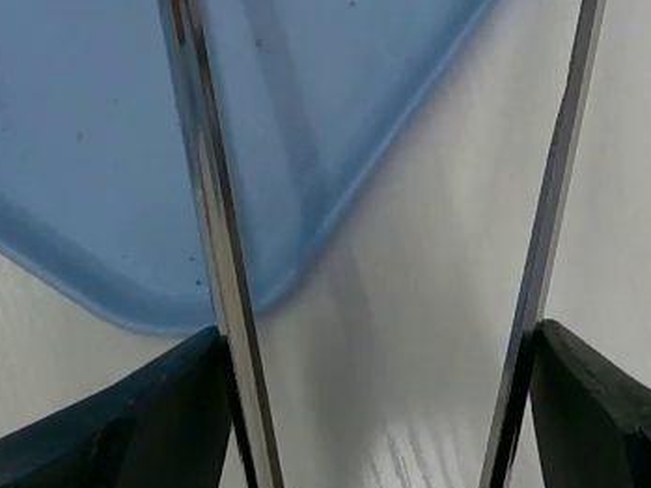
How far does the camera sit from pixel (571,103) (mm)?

That's 193 millimetres.

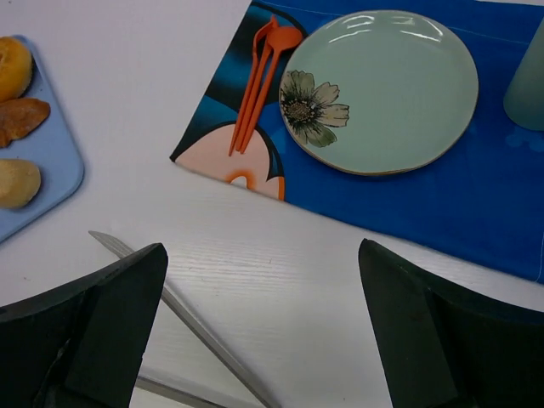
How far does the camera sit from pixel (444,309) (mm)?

That's 77 millimetres.

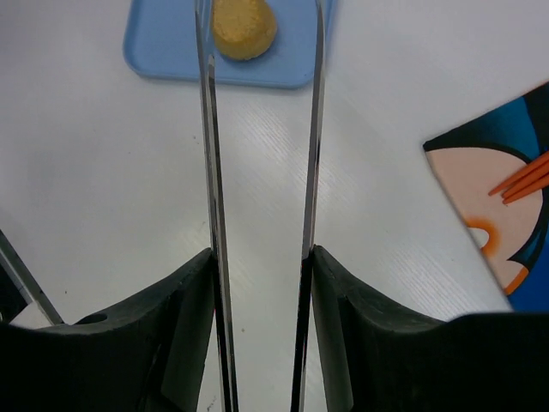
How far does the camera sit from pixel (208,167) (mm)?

That's 344 millimetres.

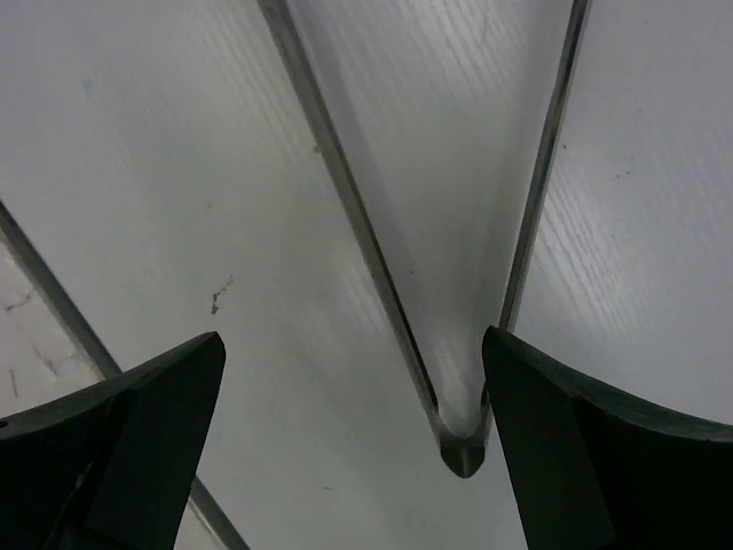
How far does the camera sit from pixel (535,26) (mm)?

That's 153 millimetres.

